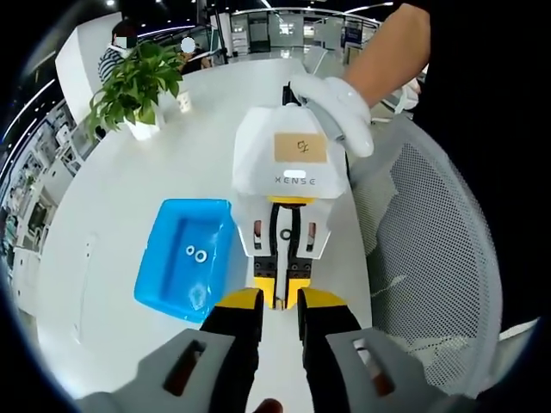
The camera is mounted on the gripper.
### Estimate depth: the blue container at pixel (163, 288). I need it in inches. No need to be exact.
8 inches.

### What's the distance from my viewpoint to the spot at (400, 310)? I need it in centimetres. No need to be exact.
18 centimetres.

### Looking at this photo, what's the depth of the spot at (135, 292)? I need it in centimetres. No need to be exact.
17 centimetres.

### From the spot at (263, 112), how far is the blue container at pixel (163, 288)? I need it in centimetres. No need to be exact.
27 centimetres.

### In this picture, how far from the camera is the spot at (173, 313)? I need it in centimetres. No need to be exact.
16 centimetres.

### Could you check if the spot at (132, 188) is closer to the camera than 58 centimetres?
Yes.

